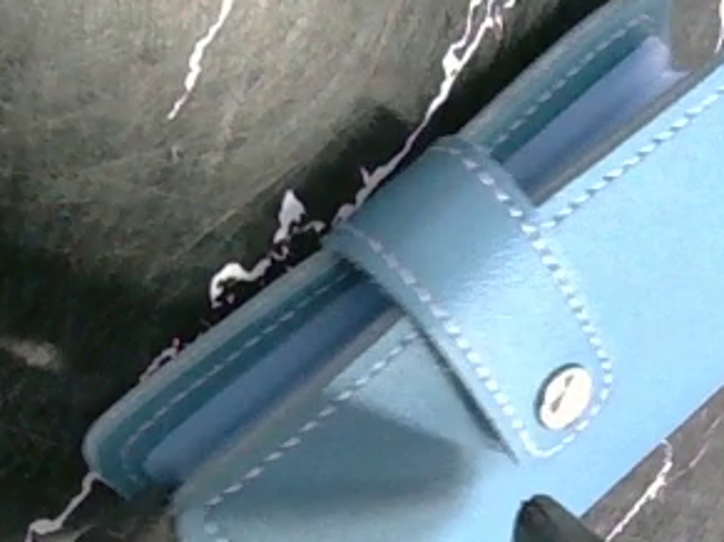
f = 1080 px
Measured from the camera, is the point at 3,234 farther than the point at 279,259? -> No.
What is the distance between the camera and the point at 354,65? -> 5.5in.
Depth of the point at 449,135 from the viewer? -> 5.6in.
